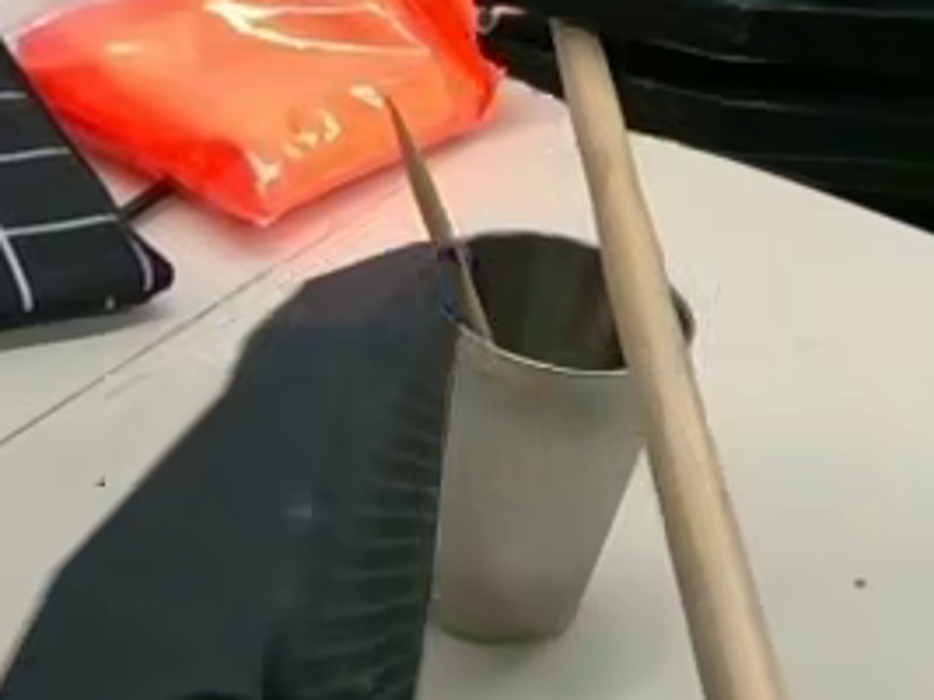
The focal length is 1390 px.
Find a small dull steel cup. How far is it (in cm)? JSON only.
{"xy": [543, 407], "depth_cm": 29.5}
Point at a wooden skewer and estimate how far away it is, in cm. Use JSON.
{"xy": [411, 155], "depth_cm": 31.0}
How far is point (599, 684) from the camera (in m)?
0.327
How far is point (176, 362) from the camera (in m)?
0.403
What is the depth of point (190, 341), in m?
0.413
